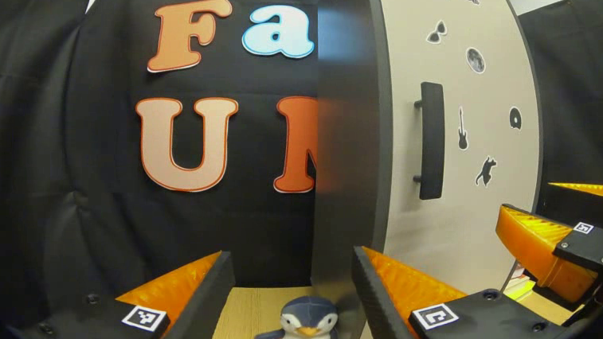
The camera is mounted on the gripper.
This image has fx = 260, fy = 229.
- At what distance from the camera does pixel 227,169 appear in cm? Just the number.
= 69
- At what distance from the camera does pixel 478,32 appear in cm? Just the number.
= 28
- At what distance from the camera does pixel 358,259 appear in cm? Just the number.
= 14
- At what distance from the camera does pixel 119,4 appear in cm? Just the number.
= 56
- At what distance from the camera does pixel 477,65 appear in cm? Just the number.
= 28
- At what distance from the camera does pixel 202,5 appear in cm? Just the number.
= 63
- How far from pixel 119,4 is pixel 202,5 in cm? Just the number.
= 36
